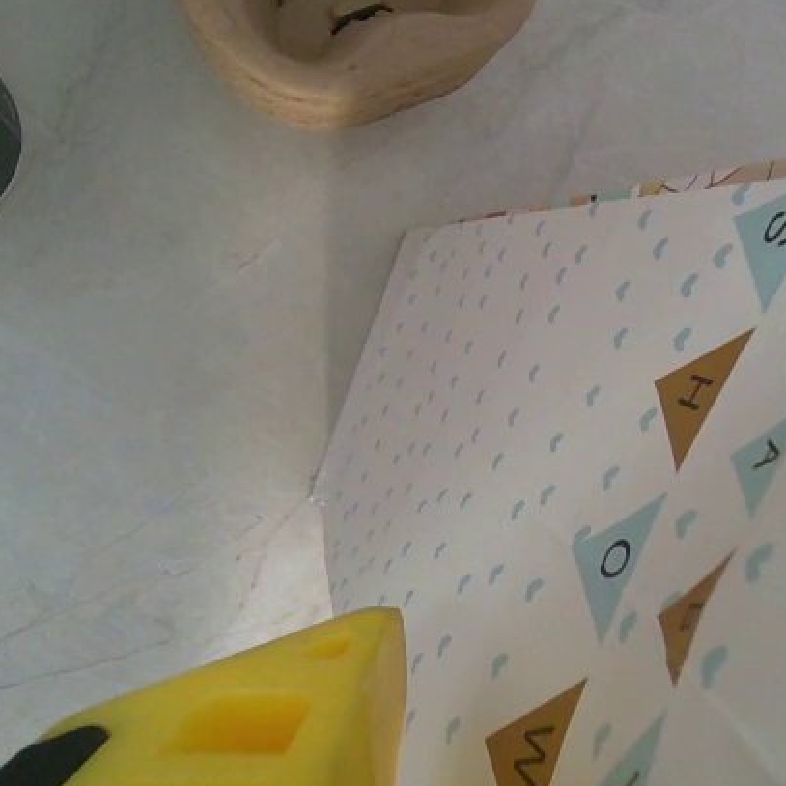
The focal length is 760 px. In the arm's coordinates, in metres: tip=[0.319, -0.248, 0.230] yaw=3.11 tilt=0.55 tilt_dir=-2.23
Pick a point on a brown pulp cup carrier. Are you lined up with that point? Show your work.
Brown pulp cup carrier: pixel (344, 10)
Where the gripper would land: (319, 445)
Error right in the picture ≈ 0.005 m
Error up in the picture ≈ 0.147 m
Picture right, in the arm's axes = (cos(yaw), sin(yaw)) = (cos(3.11), sin(3.11)) = (-1.000, 0.032)
Picture up, in the arm's axes = (-sin(yaw), cos(yaw)) = (-0.032, -1.000)
Move = error right × picture right + error up × picture up = 0.005 × (-1.000, 0.032) + 0.147 × (-0.032, -1.000) = (-0.010, -0.147) m
Target = tip + move = (0.319, -0.248) + (-0.010, -0.147) = (0.309, -0.395) m
Length of the move = √((-0.010)² + (-0.147)²) = 0.147 m
Lined up (within 0.02 m)? 0.147 ≥ 0.02, so no
